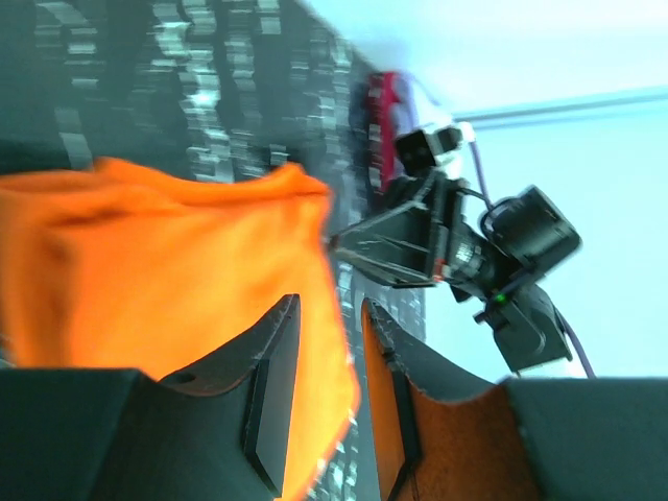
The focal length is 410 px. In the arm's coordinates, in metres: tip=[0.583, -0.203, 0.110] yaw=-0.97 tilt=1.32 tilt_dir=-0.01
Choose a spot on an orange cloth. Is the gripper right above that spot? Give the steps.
Orange cloth: at (136, 266)
Where the gripper would land: (161, 299)
Gap right in the picture ~ -0.013 m
Gap up in the picture ~ 0.015 m
Picture right, in the arm's axes = (cos(yaw), sin(yaw)) = (cos(-0.97), sin(-0.97)) = (0.565, -0.825)
Picture up, in the arm's axes = (-sin(yaw), cos(yaw)) = (0.825, 0.565)
Move = gap right * picture right + gap up * picture up = -0.013 * (0.565, -0.825) + 0.015 * (0.825, 0.565) = (0.005, 0.019) m
Target = tip + move = (0.583, -0.203) + (0.005, 0.019) = (0.588, -0.184) m
Distance to move = sqrt(0.005**2 + 0.019**2) = 0.01965 m
Lined up (within 0.02 m)? 0.01965 < 0.02, so yes
